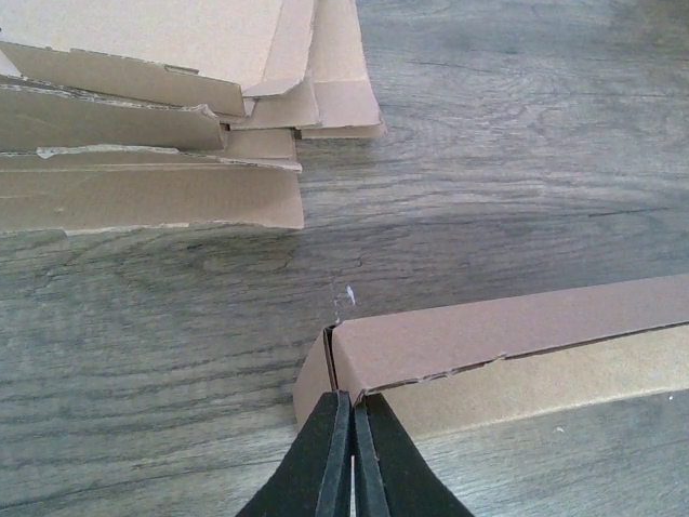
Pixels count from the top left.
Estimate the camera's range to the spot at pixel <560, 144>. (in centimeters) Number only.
32.6
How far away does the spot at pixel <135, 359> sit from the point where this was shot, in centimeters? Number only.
21.6
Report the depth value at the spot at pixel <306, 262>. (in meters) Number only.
0.253
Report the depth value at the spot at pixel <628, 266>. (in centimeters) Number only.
29.3
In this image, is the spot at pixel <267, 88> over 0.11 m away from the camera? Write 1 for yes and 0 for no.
1
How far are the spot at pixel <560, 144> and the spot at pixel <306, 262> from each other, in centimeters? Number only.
22.3
